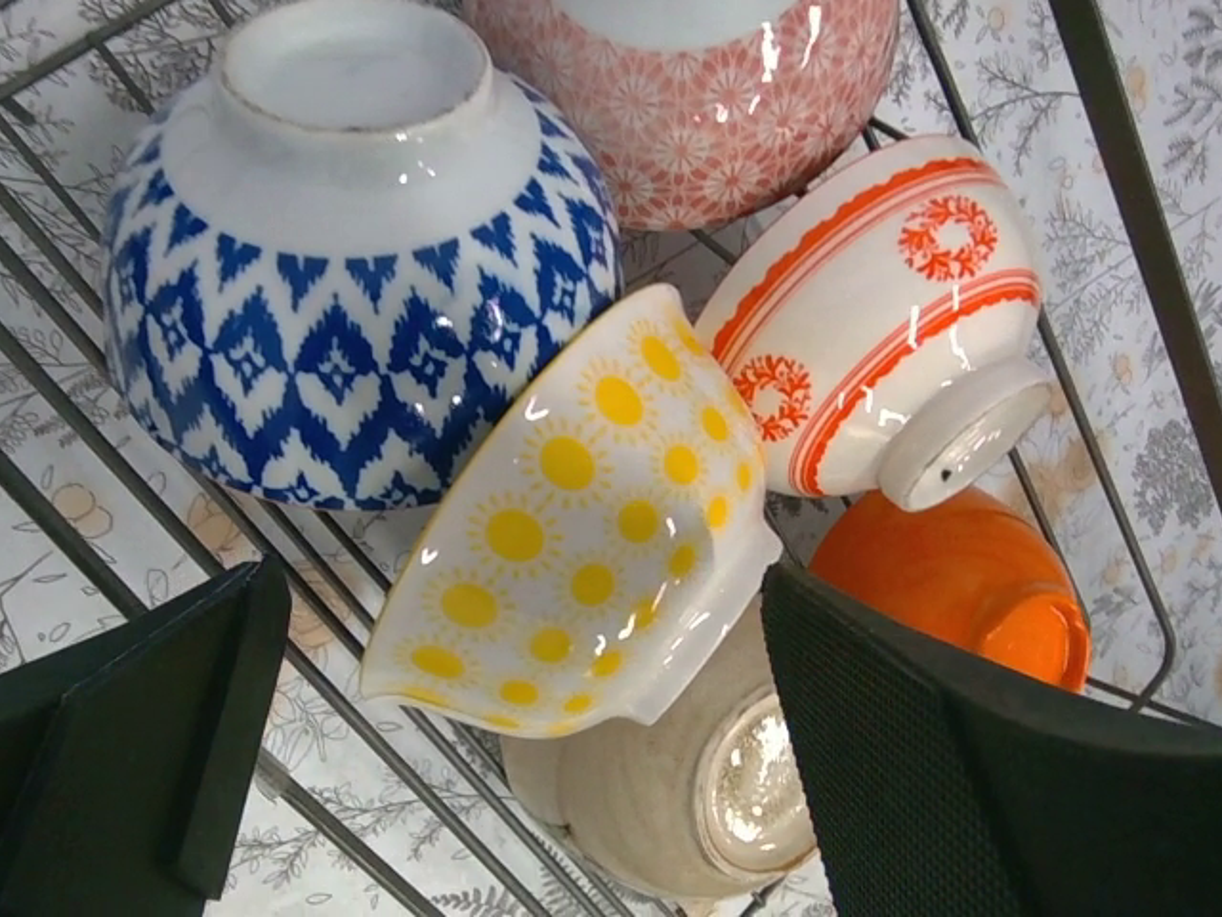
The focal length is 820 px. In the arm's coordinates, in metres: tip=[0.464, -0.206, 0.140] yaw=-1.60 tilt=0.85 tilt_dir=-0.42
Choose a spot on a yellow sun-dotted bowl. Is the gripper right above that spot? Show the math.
Yellow sun-dotted bowl: pixel (596, 549)
Spot straight below the gripper: (517, 570)
Offset right in the picture ≈ 0.014 m
Offset up in the picture ≈ 0.003 m
Picture right, in the arm's axes = (cos(yaw), sin(yaw)) = (cos(-1.60), sin(-1.60)) = (-0.029, -1.000)
Picture up, in the arm's axes = (-sin(yaw), cos(yaw)) = (1.000, -0.029)
Move = offset right * picture right + offset up * picture up = 0.014 * (-0.029, -1.000) + 0.003 * (1.000, -0.029) = (0.003, -0.014) m
New position = tip + move = (0.464, -0.206) + (0.003, -0.014) = (0.467, -0.220) m
Distance to move = sqrt(0.003^2 + (-0.014)^2) = 0.014 m
Lined up (within 0.02 m)? 0.014 < 0.02, so yes
